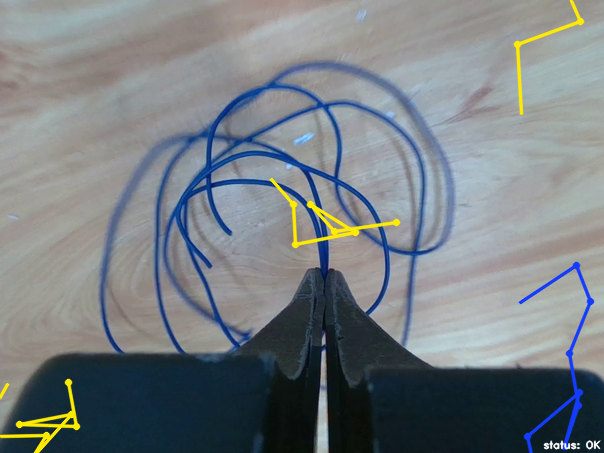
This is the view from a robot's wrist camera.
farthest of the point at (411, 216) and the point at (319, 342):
the point at (411, 216)
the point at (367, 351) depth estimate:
0.08 m
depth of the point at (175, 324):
0.20 m
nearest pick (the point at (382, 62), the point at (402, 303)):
the point at (382, 62)
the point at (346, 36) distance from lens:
0.16 m
